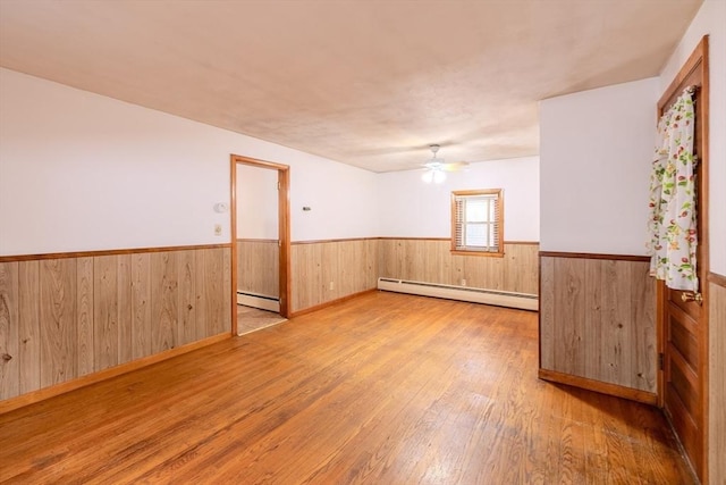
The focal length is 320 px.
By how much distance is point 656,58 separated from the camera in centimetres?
218

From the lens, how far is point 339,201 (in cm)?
577

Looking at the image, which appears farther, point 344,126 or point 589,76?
point 344,126

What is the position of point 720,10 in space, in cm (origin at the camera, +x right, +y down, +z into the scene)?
(162, -105, 147)

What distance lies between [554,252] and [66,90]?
14.0ft

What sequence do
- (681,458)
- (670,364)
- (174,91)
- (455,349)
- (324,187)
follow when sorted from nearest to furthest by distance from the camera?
(681,458)
(670,364)
(174,91)
(455,349)
(324,187)

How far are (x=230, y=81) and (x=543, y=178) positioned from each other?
8.93 feet

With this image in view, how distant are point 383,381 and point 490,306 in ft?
10.4

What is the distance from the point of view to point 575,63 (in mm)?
2240

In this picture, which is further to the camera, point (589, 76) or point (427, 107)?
point (427, 107)

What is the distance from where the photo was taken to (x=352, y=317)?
4.77 metres

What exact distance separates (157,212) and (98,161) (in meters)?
0.64

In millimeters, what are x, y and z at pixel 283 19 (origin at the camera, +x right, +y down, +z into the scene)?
(-441, -1227, 1785)

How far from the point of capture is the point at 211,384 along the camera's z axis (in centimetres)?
278

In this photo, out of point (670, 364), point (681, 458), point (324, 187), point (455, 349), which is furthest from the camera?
point (324, 187)

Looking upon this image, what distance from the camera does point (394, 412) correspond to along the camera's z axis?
7.65 feet

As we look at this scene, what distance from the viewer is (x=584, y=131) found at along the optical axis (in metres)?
2.65

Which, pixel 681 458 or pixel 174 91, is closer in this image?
pixel 681 458

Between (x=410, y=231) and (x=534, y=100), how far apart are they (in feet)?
12.2

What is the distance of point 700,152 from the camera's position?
5.61 ft

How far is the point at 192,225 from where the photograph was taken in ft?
11.6

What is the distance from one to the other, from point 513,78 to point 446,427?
2.58 m

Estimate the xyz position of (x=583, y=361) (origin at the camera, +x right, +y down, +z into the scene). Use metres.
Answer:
(1.83, 0.99, 2.69)
